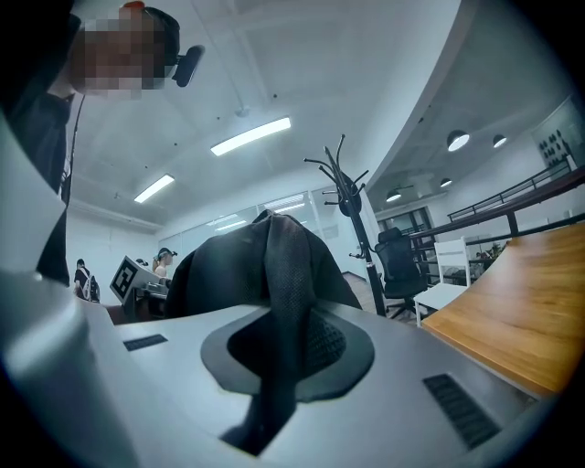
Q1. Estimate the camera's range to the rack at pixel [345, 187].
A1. Roughly 0.72m.

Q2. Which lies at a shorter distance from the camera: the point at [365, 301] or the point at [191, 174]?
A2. Pretty sure it's the point at [365, 301].

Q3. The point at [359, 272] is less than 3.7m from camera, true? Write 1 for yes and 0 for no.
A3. 1

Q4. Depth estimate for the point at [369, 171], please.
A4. Around 2.18m.

